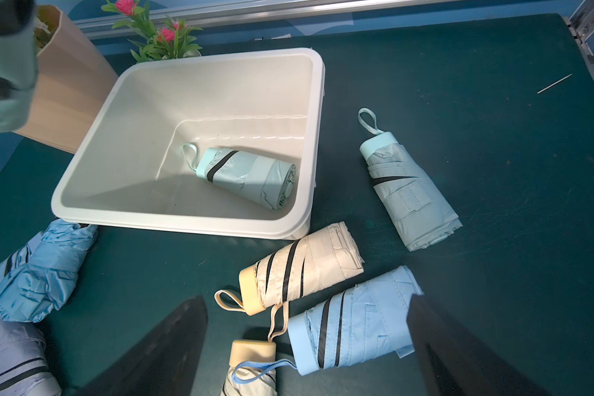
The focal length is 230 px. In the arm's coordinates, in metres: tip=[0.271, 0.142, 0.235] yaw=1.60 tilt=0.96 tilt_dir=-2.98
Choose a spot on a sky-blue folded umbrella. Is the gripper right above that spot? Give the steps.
Sky-blue folded umbrella: pixel (355, 330)
Spot straight below the gripper: (335, 317)
Offset right in the picture: about 0.023 m
Offset up in the picture: about -0.013 m
Picture right, in the arm's axes = (cos(yaw), sin(yaw)) = (cos(1.60), sin(1.60)) = (-0.029, 1.000)
Picture up, in the arm's axes = (-sin(yaw), cos(yaw)) = (-1.000, -0.029)
Move = offset right * picture right + offset up * picture up = 0.023 * (-0.029, 1.000) + (-0.013) * (-1.000, -0.029) = (0.012, 0.023) m
Target = tip + move = (0.271, 0.142) + (0.012, 0.023) = (0.283, 0.165) m
Distance to move = sqrt(0.012^2 + 0.023^2) = 0.026 m
Lined up (within 0.02 m)? 0.026 >= 0.02, so no
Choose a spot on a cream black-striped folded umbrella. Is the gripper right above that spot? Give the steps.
Cream black-striped folded umbrella: pixel (305, 269)
Spot straight below the gripper: (335, 317)
Offset right in the picture: about -0.034 m
Offset up in the picture: about 0.048 m
Picture right, in the arm's axes = (cos(yaw), sin(yaw)) = (cos(1.60), sin(1.60)) = (-0.029, 1.000)
Picture up, in the arm's axes = (-sin(yaw), cos(yaw)) = (-1.000, -0.029)
Move = offset right * picture right + offset up * picture up = -0.034 * (-0.029, 1.000) + 0.048 * (-1.000, -0.029) = (-0.047, -0.035) m
Target = tip + move = (0.271, 0.142) + (-0.047, -0.035) = (0.224, 0.107) m
Distance to move = sqrt((-0.047)^2 + (-0.035)^2) = 0.059 m
Lined up (within 0.02 m)? 0.059 >= 0.02, so no
